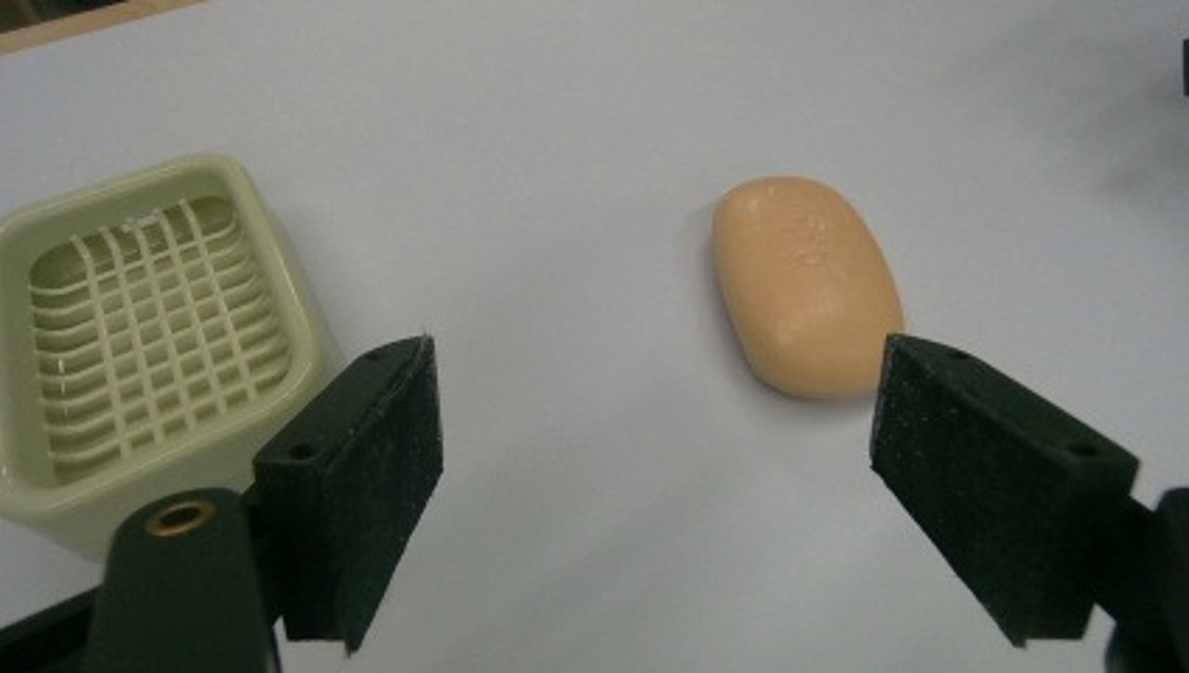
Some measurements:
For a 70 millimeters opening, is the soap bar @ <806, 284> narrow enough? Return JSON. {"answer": true}
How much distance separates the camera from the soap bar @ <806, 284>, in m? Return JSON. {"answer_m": 0.194}
